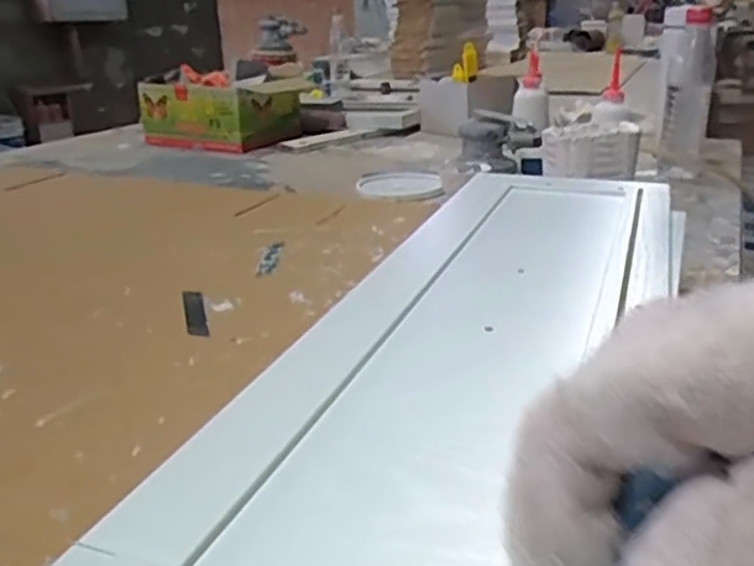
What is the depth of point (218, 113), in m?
1.286
